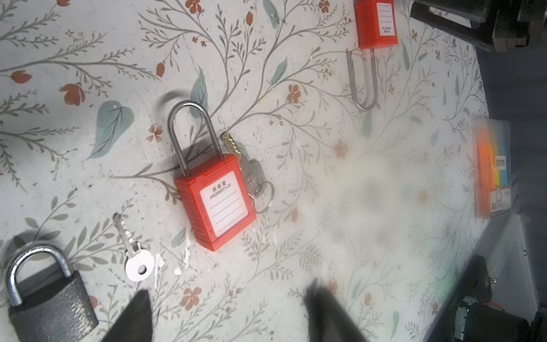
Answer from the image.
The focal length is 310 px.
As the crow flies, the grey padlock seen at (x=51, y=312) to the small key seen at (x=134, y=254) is 0.047 metres.
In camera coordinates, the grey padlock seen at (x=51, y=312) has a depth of 0.144 metres.
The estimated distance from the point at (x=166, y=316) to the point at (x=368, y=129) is 0.247 metres.
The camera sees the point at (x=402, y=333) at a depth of 0.389 metres.
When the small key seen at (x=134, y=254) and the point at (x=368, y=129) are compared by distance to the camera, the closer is the small key seen at (x=134, y=254).
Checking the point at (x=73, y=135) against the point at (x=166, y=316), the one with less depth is the point at (x=73, y=135).
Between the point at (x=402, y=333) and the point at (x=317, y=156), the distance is 0.227 metres.
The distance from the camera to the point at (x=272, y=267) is 0.255 metres.
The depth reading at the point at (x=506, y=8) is 0.241 metres.
